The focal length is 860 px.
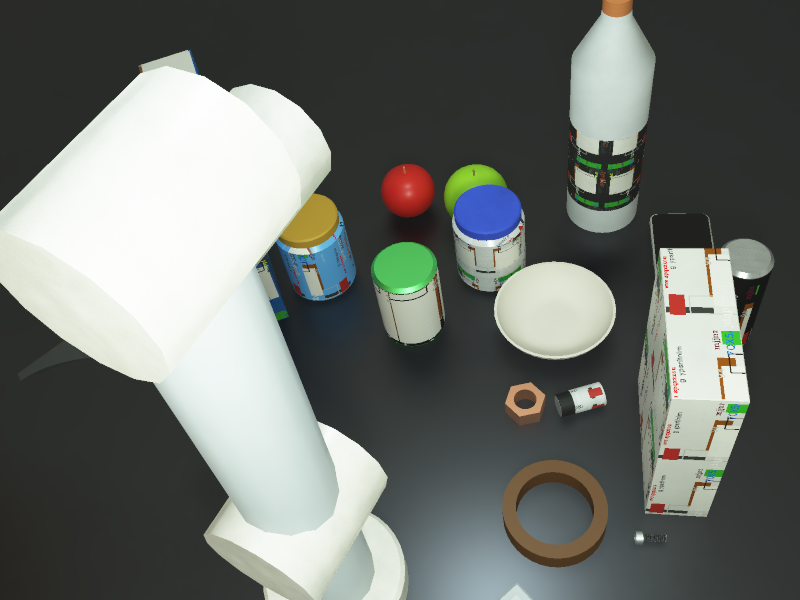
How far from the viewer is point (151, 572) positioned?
0.89 m

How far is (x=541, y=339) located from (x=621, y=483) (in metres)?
0.19

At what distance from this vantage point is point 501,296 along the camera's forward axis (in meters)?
1.00

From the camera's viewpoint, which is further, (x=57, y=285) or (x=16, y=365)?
(x=16, y=365)

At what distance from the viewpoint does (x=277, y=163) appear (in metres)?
0.42

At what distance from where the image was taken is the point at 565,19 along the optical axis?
1.35 m

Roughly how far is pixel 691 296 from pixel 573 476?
0.23m

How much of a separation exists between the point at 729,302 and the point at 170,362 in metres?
0.51

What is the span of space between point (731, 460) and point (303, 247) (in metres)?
0.52

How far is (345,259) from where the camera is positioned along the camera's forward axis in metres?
1.04

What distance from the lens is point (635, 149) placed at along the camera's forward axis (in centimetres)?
98.0

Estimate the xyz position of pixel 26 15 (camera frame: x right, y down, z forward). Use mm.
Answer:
(-680, -518, 1564)

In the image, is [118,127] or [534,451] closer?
[118,127]

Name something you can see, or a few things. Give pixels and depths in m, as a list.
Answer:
- bolt (648, 537): 0.833 m

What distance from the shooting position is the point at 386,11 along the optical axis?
4.677ft

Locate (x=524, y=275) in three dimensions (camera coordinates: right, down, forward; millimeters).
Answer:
(148, -29, 1021)

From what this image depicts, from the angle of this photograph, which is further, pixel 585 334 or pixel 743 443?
pixel 585 334

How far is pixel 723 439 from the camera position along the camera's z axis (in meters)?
0.72
